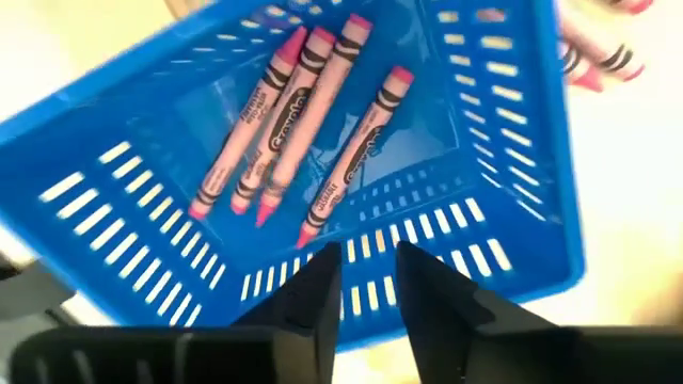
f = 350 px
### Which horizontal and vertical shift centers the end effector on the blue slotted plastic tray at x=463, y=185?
Right by 4.2 centimeters, then up by 0.7 centimeters

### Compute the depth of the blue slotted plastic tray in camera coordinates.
14.6 centimeters

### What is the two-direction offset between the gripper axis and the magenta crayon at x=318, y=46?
Left by 1.8 centimeters, then up by 6.1 centimeters

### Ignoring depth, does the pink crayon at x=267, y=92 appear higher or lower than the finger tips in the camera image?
Higher

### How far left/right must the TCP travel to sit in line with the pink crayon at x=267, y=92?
Left by 3.6 centimeters

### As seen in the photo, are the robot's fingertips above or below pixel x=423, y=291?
Above

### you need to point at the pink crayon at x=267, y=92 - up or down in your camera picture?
Up

